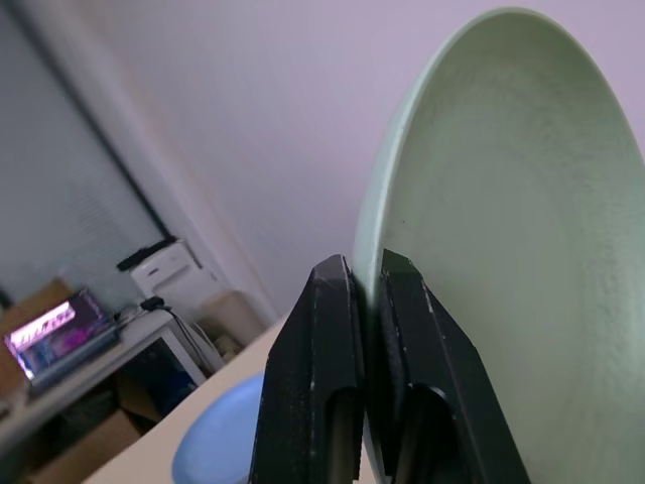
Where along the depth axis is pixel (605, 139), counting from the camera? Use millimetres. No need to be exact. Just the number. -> 172
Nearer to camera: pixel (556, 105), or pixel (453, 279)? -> pixel (453, 279)
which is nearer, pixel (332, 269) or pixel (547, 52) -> pixel (332, 269)
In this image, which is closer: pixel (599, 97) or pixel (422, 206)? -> pixel (422, 206)
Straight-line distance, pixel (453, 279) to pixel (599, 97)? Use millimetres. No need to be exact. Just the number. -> 107
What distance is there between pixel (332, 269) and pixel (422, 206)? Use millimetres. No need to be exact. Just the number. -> 50
